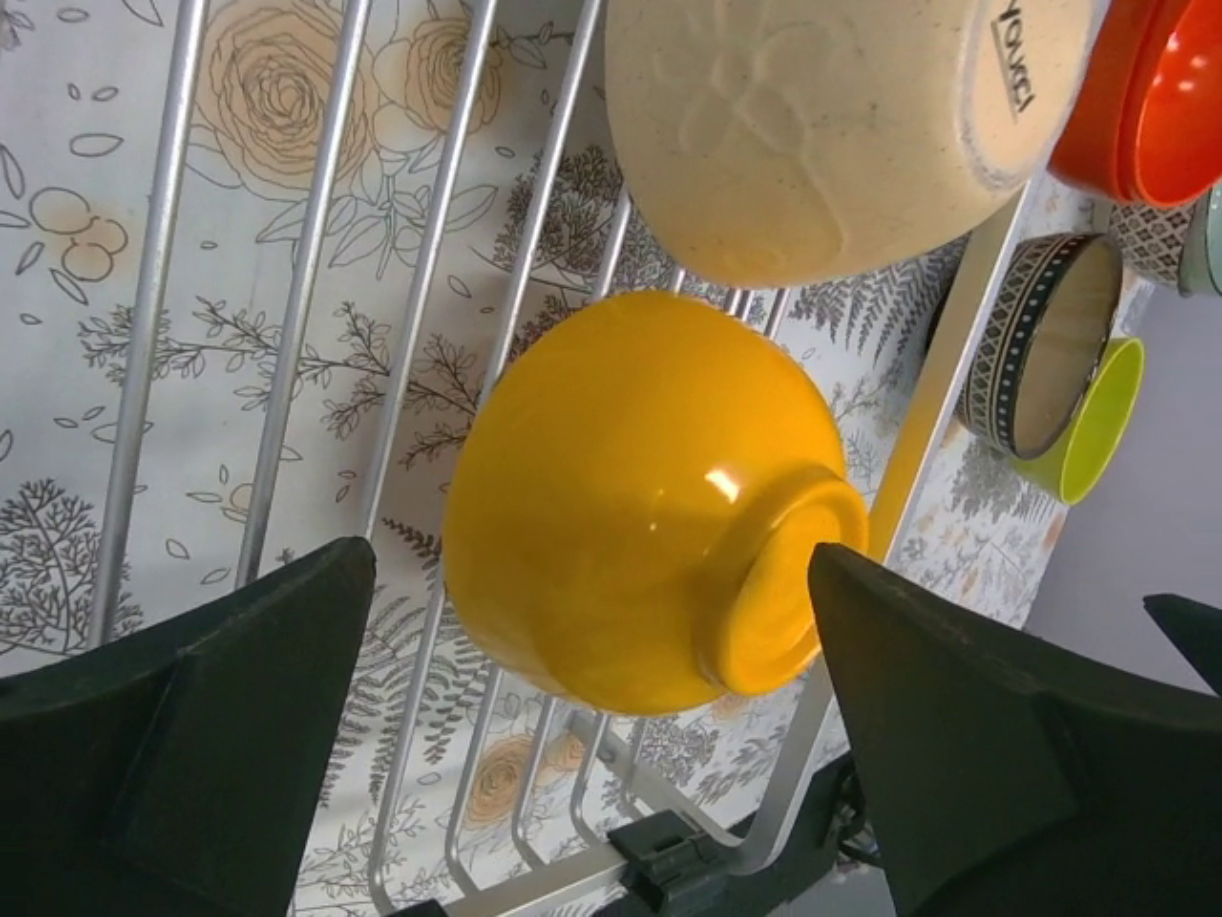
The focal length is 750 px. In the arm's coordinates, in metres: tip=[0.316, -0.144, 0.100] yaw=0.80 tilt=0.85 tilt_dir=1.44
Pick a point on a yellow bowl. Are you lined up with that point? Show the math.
Yellow bowl: pixel (646, 488)
Spot straight below the gripper: (578, 550)
Gap right in the image ≈ 0.013 m
Gap up in the image ≈ 0.013 m
Image right, in the arm's axes = (cos(yaw), sin(yaw)) = (cos(0.80), sin(0.80)) = (0.697, 0.717)
Image up, in the arm's axes = (-sin(yaw), cos(yaw)) = (-0.717, 0.697)
Move = gap right * image right + gap up * image up = 0.013 * (0.697, 0.717) + 0.013 * (-0.717, 0.697) = (0.000, 0.018) m
Goal = tip + move = (0.316, -0.144) + (0.000, 0.018) = (0.316, -0.126) m
Length of the move = sqrt(0.000^2 + 0.018^2) = 0.018 m
Lined up (within 0.02 m)? 0.018 < 0.02, so yes
